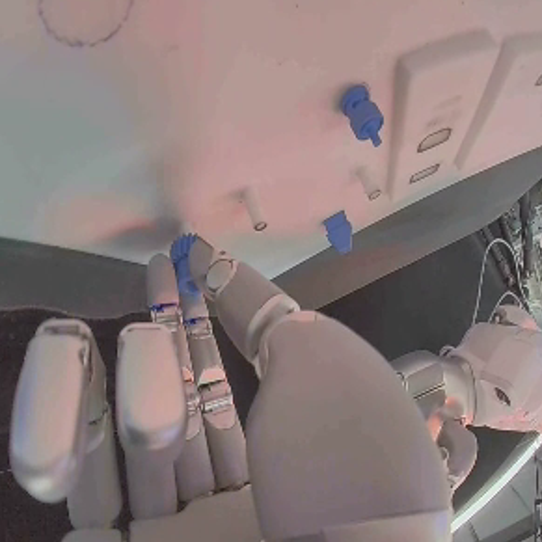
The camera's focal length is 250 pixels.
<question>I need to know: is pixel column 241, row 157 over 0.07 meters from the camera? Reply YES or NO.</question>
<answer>YES</answer>
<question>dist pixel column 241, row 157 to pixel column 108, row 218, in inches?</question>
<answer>Pixel column 241, row 157 and pixel column 108, row 218 sit about 2.6 inches from each other.</answer>
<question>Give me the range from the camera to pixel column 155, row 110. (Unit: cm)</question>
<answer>The distance between the lens and pixel column 155, row 110 is 7.5 centimeters.</answer>
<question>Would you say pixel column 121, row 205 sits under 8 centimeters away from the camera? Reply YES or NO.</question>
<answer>NO</answer>
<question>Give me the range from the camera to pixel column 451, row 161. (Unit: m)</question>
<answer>In this image, the depth of pixel column 451, row 161 is roughly 0.168 meters.</answer>
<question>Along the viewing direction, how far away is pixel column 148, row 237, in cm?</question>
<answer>Pixel column 148, row 237 sits 13.0 centimeters from the camera.</answer>
